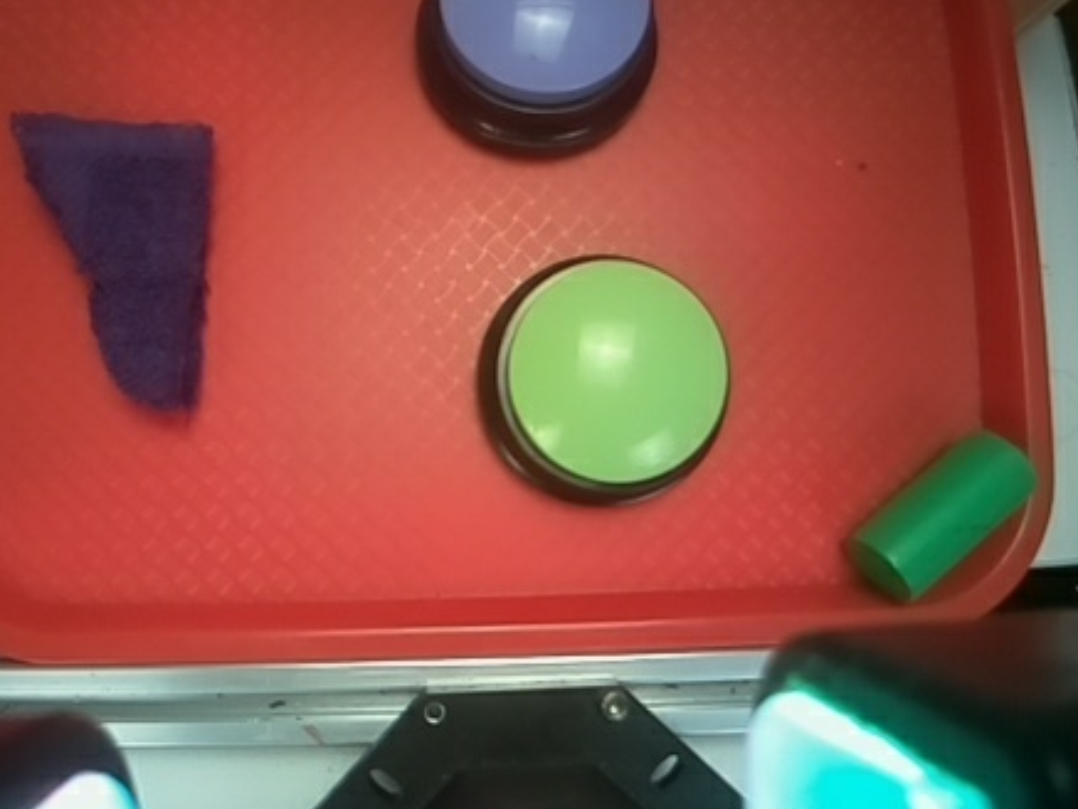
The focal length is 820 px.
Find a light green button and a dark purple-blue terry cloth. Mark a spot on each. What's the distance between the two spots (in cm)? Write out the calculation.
Light green button: at (615, 378), depth ≈ 26.2 cm
Dark purple-blue terry cloth: at (129, 242), depth ≈ 28.5 cm
Offset in the image plane ≈ 17.5 cm
Depth offset = 28.5 − 26.2 = 2.3 cm
Straight-line distance = √(offset in the image plane² + depth offset²) = √(17.5² + 2.3²) = 17.7 cm
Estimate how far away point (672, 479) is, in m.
0.271
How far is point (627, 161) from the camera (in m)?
0.299
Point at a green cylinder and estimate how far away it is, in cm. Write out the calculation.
Location: (938, 514)
Edges: (868, 582), (1017, 449)
Apparent size = √((1017 − 868)² + (582 − 449)²) = 200 px
Actual size ≈ 7.2 cm
Distance = focal length × actual size / apparent size = 820 × 7.2 / 200 = 29.5 cm
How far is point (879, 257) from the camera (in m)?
0.300
